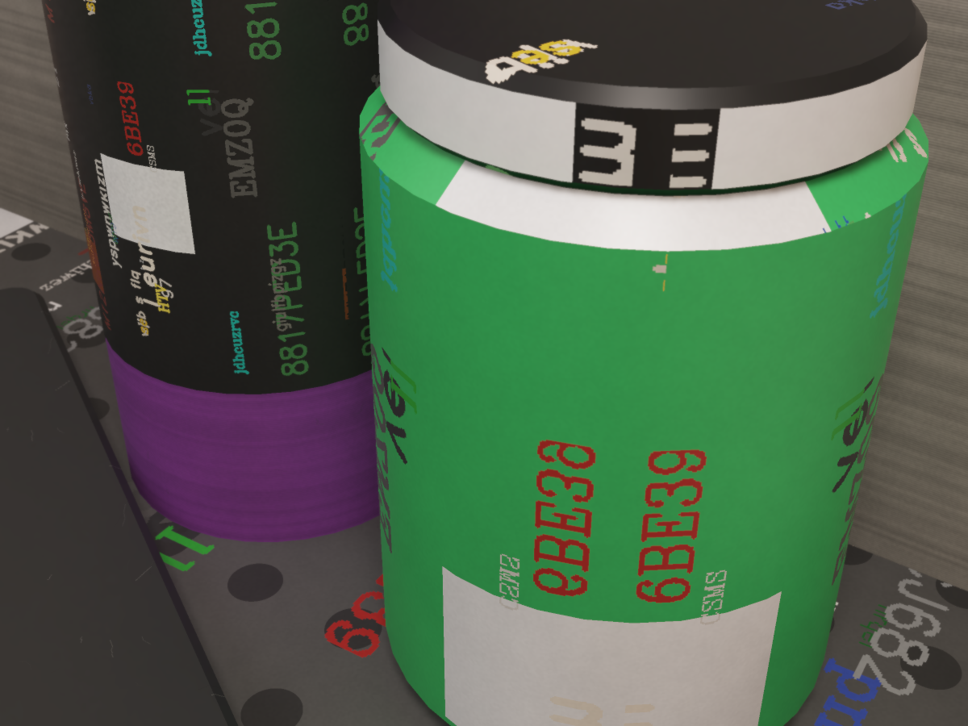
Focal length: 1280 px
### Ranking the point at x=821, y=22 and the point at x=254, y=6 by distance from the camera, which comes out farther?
The point at x=254, y=6

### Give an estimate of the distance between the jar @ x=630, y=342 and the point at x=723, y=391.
16 millimetres

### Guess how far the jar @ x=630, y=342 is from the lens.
175 millimetres

